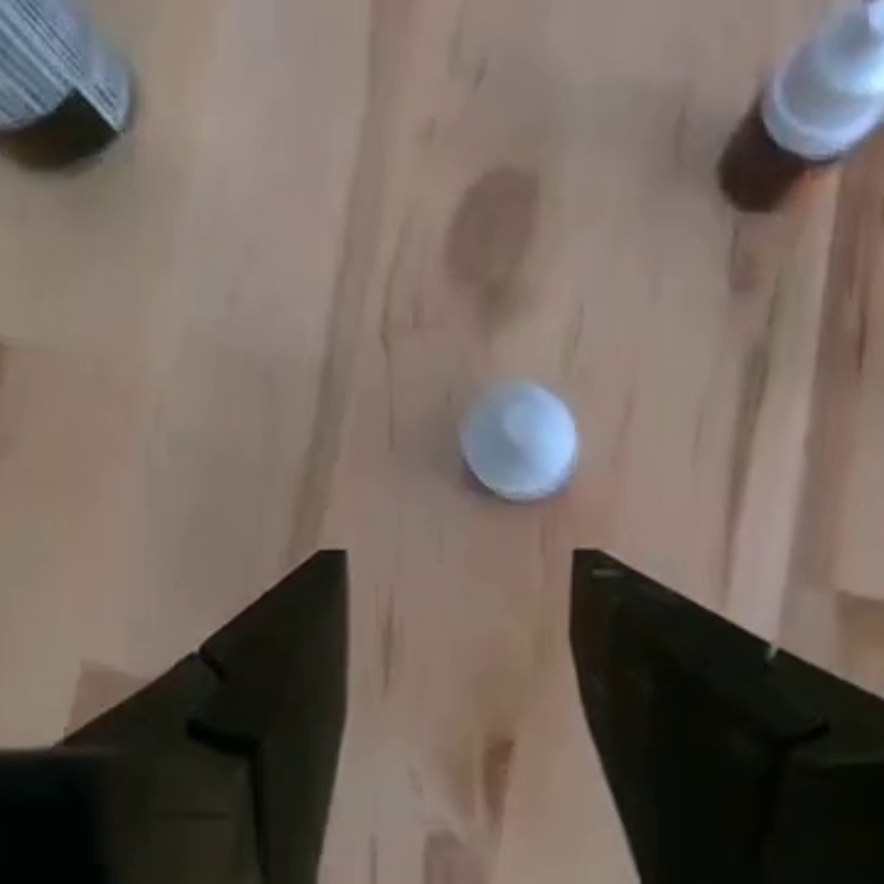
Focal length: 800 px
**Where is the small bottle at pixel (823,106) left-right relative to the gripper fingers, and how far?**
Right: 5.6cm.

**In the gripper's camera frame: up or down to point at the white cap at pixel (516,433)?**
Up.

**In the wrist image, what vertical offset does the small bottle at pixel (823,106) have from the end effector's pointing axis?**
Up: 6.2cm.

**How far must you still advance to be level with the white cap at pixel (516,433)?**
1.2cm.

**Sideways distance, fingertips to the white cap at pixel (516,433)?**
Right: 0.8cm.

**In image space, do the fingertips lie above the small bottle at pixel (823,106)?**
No.

